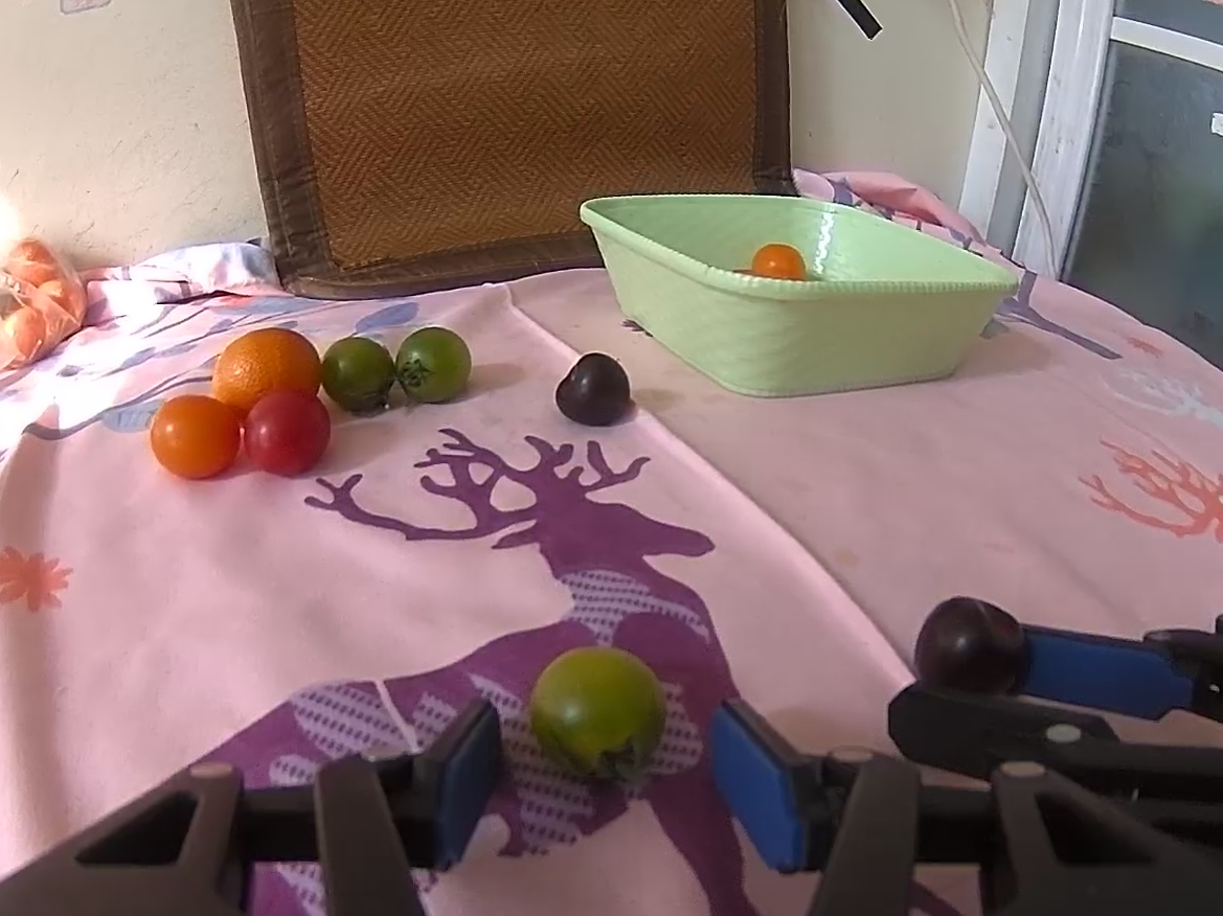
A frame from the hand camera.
> Estimate how far the woven brown cushion at (511, 38) lies from the green basket at (793, 336) in the physical scene.
32 cm
> With the gripper opened to 1 cm, will the green tomato fit between the fingers?
Nope
> Which is the far one, the green tomato or the woven brown cushion?
The woven brown cushion
